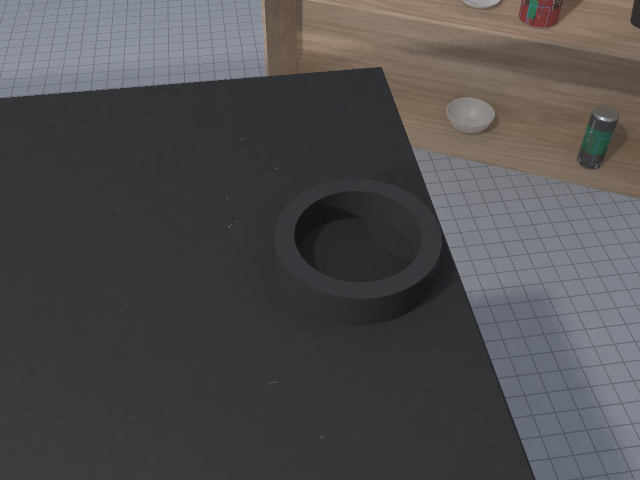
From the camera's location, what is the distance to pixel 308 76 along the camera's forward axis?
1.965 ft

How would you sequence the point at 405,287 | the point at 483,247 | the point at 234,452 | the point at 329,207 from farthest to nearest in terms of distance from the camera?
the point at 483,247
the point at 329,207
the point at 405,287
the point at 234,452

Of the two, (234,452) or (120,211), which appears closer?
(234,452)

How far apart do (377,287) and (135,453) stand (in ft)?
0.50

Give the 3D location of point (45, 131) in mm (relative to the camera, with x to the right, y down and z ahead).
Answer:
(-203, -80, 548)

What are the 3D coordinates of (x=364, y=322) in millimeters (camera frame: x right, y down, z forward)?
(25, 47, 423)

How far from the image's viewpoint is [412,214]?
0.45m

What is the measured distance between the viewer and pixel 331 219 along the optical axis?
48.2cm

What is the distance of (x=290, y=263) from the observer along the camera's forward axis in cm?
42.5

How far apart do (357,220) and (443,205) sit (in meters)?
1.05

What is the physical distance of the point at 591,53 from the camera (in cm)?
153.0

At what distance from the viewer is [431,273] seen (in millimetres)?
426

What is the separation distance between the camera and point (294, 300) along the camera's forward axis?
0.43 meters

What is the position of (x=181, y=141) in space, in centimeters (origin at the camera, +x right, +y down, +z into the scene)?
(-10.1, -7.2, 54.0)

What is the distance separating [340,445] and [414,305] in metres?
0.10

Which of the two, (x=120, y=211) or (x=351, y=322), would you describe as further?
(x=120, y=211)

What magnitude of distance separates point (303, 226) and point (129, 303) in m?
0.12

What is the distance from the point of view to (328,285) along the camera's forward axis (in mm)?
414

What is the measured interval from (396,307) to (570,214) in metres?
1.17

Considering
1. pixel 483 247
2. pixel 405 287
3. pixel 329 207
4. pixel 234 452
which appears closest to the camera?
pixel 234 452

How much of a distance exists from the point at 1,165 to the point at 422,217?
11.69 inches

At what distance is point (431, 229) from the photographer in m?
0.44
